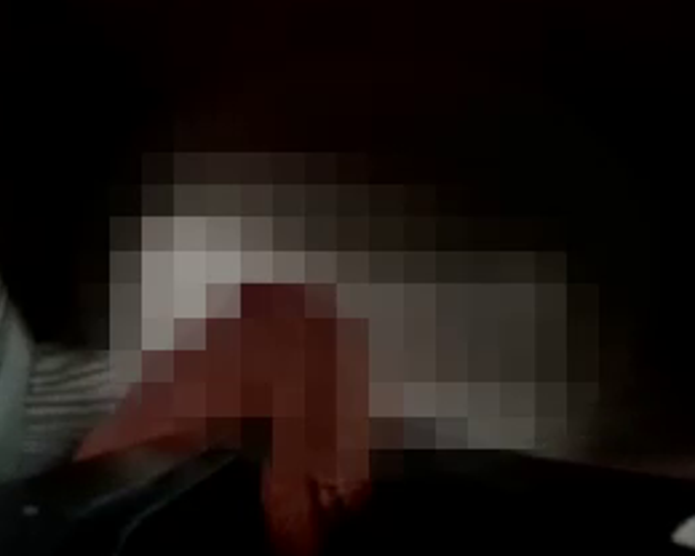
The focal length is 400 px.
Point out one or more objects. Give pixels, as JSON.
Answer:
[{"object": "reddish cloth", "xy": [282, 388]}]

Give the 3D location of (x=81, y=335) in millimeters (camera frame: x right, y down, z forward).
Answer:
(-89, 22, 119)

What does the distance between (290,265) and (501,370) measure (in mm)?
85

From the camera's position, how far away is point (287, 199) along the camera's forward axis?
13.7cm

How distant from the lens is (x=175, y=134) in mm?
132

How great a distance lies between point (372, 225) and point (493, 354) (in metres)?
0.064

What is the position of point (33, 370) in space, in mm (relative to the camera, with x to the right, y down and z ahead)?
(-105, 35, 114)

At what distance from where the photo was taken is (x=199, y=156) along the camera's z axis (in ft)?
0.440

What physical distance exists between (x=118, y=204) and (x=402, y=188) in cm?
10.3

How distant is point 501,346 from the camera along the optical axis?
0.146 metres

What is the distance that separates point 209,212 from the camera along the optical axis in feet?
0.440

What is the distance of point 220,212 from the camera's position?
0.134m

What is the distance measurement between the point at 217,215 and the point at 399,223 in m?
0.064

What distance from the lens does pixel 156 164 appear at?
0.130 metres

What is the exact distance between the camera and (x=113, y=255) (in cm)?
12.5
